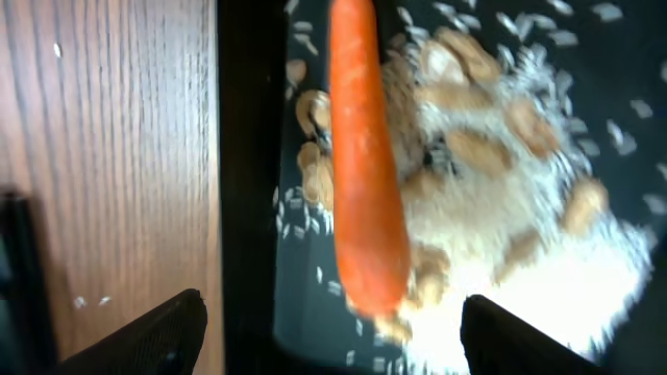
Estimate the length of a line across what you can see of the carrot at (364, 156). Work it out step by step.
True span: about 2.3 cm
Edge pixels: (332, 160), (392, 154)
Apparent span = sqrt((392 - 332)^2 + (160 - 154)^2) = 60 px
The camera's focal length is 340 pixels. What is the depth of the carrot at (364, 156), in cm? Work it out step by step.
Distance = focal length * true span / apparent span = 340 * 2.3 / 60 = 13.0 cm
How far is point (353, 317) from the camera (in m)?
0.185
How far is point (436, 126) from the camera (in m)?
0.139
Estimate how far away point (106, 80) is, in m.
0.171
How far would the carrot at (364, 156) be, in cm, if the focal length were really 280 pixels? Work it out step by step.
Distance = focal length * true span / apparent span = 280 * 2.3 / 60 = 10.7 cm
